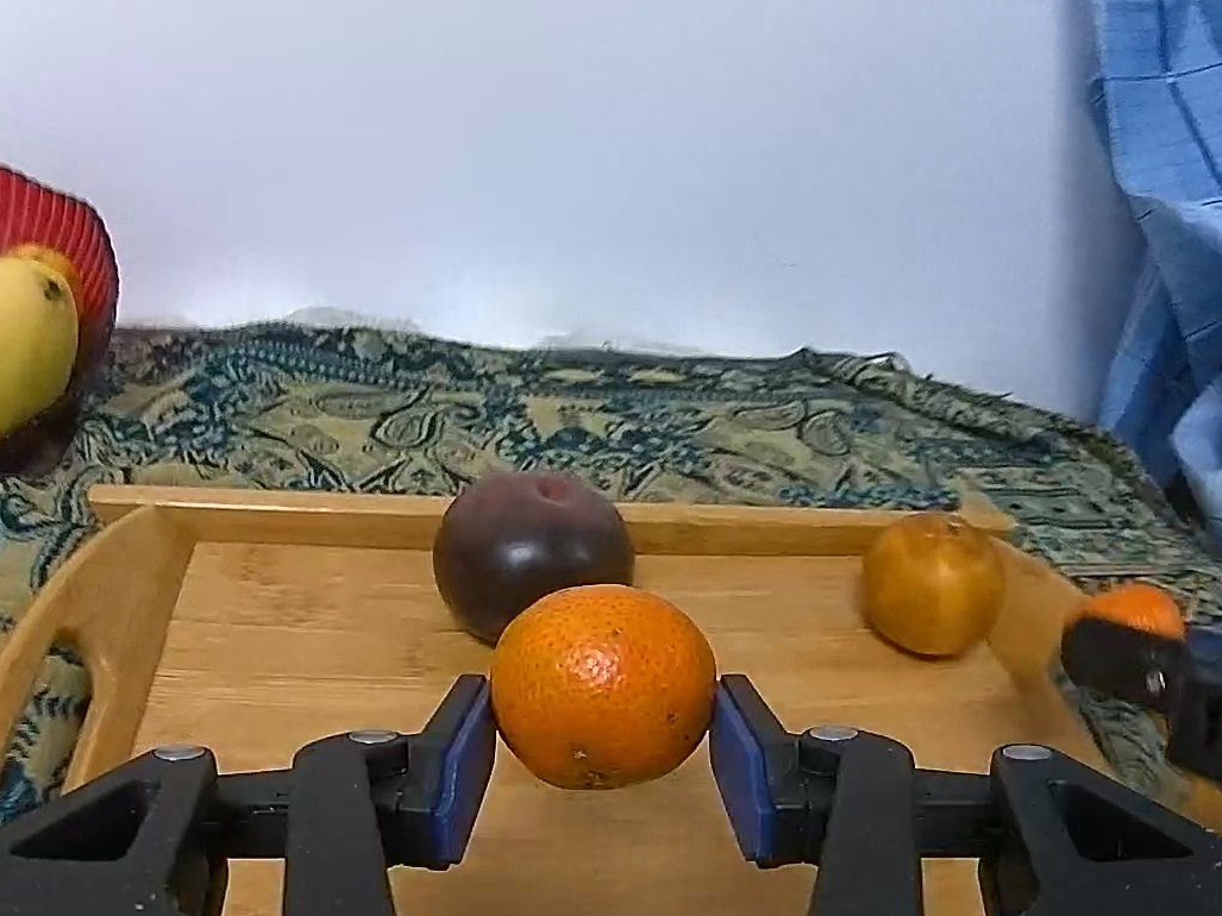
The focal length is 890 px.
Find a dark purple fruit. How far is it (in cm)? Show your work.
Position in the image: (534, 549)
Endpoints: (436, 580), (613, 503)
Apparent span = sqrt((613 - 436)^2 + (580 - 503)^2) = 193 px
Real span ≈ 6.3 cm
Distance from the camera = focal length * real span / apparent span = 890 * 6.3 / 193 = 29.1 cm
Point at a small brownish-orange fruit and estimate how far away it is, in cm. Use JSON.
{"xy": [931, 583], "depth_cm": 28.8}
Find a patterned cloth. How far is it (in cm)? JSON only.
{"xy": [671, 412], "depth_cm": 48.6}
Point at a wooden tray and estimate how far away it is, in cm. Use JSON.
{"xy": [327, 609], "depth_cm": 28.8}
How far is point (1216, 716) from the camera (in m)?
0.131
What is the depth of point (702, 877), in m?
0.222
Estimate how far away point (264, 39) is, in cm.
48.6
